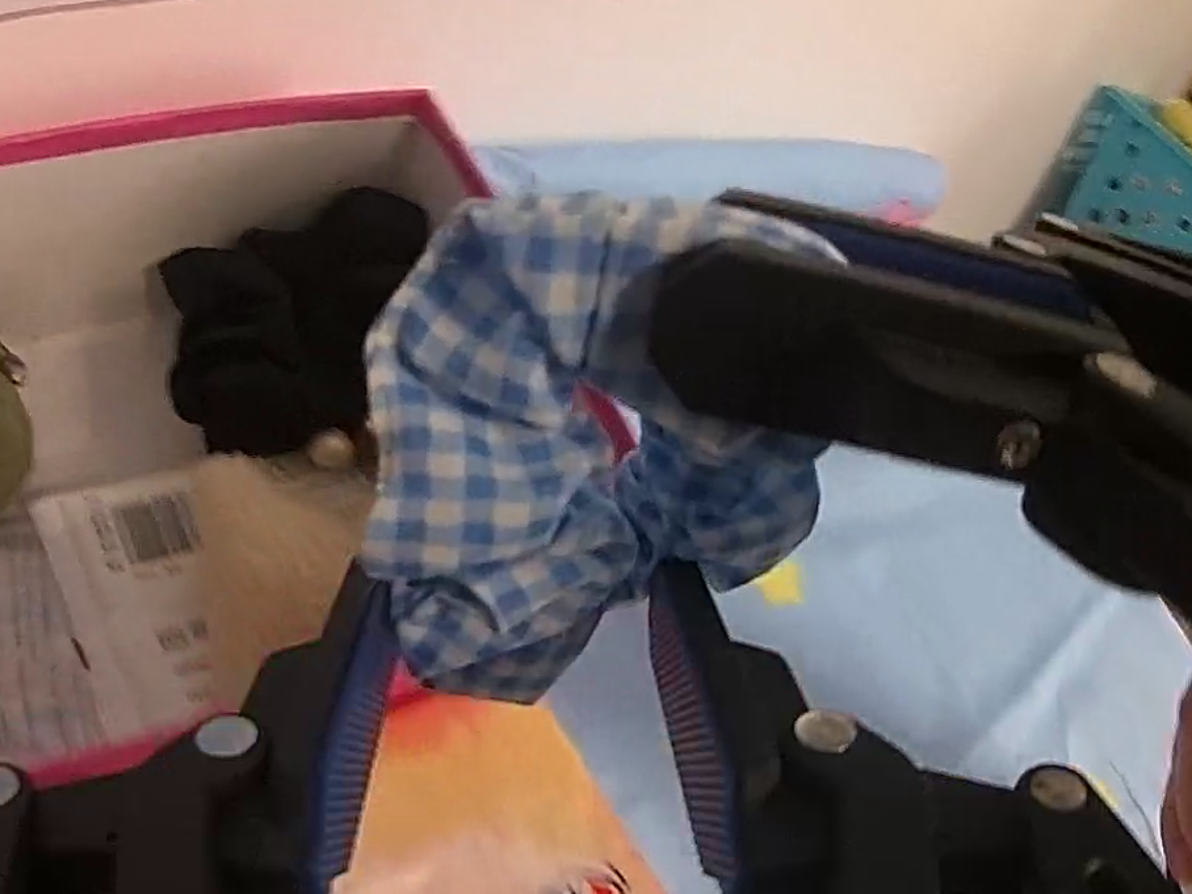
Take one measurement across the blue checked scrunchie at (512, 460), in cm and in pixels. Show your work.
Actual size ≈ 6.0 cm
Edges: (371, 430), (817, 470)
Apparent size = √((817 − 371)² + (470 − 430)²) = 448 px
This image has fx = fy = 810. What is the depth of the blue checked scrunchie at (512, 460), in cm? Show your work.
Distance = focal length × actual size / apparent size = 810 × 6.0 / 448 = 10.8 cm
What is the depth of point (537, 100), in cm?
33.1
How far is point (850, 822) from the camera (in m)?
0.062
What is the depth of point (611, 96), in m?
0.347
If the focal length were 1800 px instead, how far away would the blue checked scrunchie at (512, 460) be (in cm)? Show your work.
Distance = focal length × actual size / apparent size = 1800 × 6.0 / 448 = 24.1 cm
